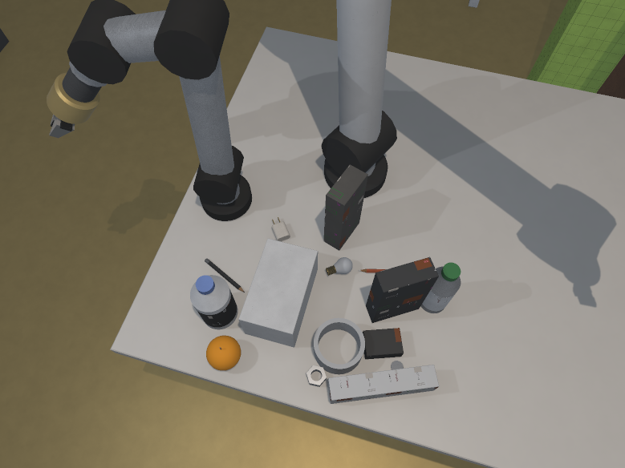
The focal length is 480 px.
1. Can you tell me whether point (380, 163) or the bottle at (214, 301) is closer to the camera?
the bottle at (214, 301)
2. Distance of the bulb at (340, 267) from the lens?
around 950 mm
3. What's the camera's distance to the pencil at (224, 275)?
around 965 mm
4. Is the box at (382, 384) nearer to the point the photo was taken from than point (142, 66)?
yes
